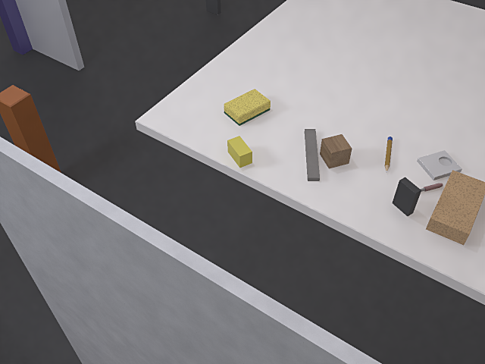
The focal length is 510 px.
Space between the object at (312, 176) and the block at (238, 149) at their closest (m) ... 0.118
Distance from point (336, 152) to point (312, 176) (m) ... 0.071
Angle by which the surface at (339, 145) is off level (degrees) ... 0
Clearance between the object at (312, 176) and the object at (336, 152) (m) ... 0.006
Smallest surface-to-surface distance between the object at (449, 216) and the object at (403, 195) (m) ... 0.034
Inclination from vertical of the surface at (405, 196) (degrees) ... 0
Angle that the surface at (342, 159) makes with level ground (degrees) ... 90
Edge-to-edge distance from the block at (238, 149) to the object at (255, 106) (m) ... 0.072
